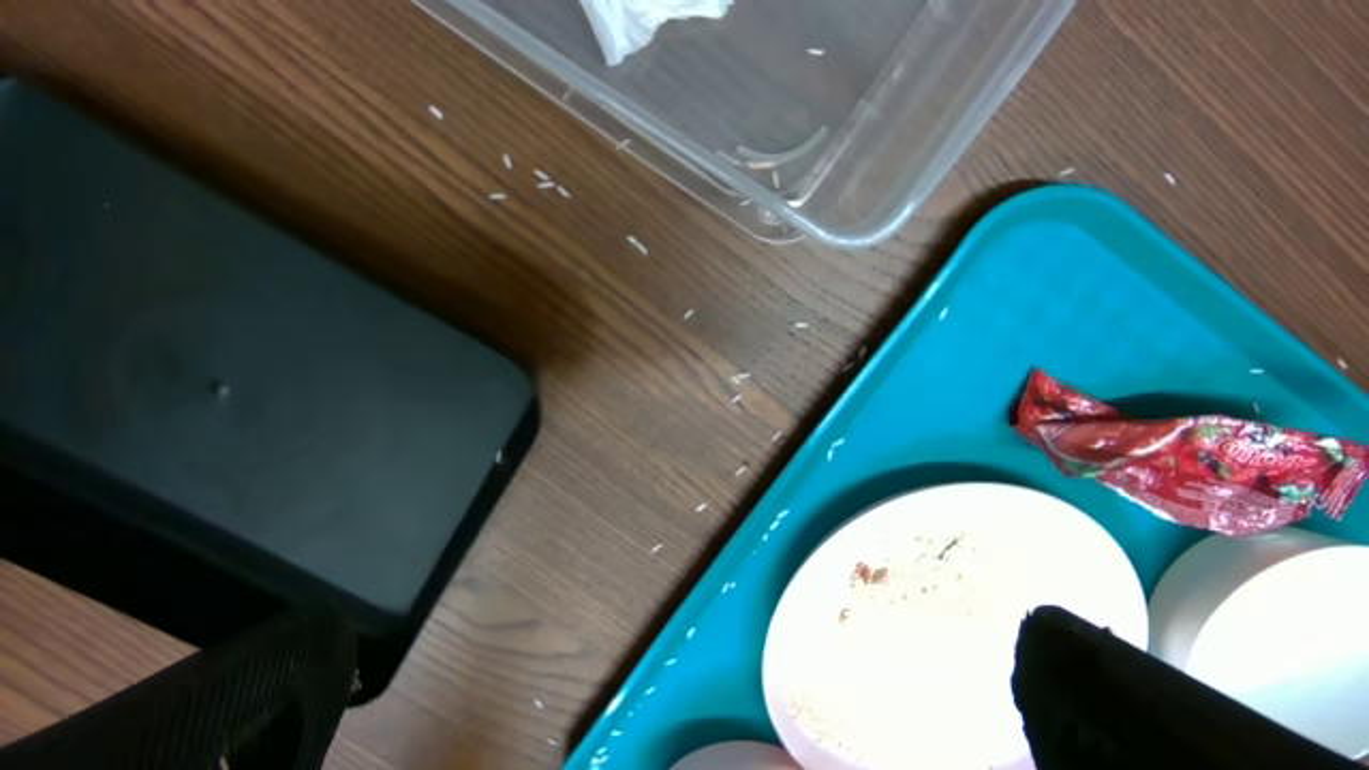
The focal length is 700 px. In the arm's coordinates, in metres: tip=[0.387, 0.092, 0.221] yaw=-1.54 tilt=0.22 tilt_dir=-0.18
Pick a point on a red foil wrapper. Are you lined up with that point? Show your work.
Red foil wrapper: at (1233, 478)
Where the gripper would land: (661, 343)
Offset right in the image ≈ 0.247 m
Offset up in the image ≈ -0.052 m
Image right, in the arm's axes = (cos(yaw), sin(yaw)) = (cos(-1.54), sin(-1.54)) = (0.031, -1.000)
Image up, in the arm's axes = (-sin(yaw), cos(yaw)) = (1.000, 0.031)
Move = offset right × image right + offset up × image up = 0.247 × (0.031, -1.000) + (-0.052) × (1.000, 0.031) = (-0.044, -0.249) m
New position = tip + move = (0.387, 0.092) + (-0.044, -0.249) = (0.343, -0.157) m
Distance to move = √((-0.044)² + (-0.249)²) = 0.253 m
Lined up (within 0.02 m)? 0.253 ≥ 0.02, so no
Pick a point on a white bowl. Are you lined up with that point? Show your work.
White bowl: at (890, 642)
Where the gripper would land: (661, 343)
Offset right in the image ≈ 0.113 m
Offset up in the image ≈ -0.150 m
Image right, in the arm's axes = (cos(yaw), sin(yaw)) = (cos(-1.54), sin(-1.54)) = (0.031, -1.000)
Image up, in the arm's axes = (-sin(yaw), cos(yaw)) = (1.000, 0.031)
Move = offset right × image right + offset up × image up = 0.113 × (0.031, -1.000) + (-0.150) × (1.000, 0.031) = (-0.146, -0.118) m
New position = tip + move = (0.387, 0.092) + (-0.146, -0.118) = (0.241, -0.026) m
Distance to move = √((-0.146)² + (-0.118)²) = 0.188 m
Lined up (within 0.02 m)? 0.188 ≥ 0.02, so no
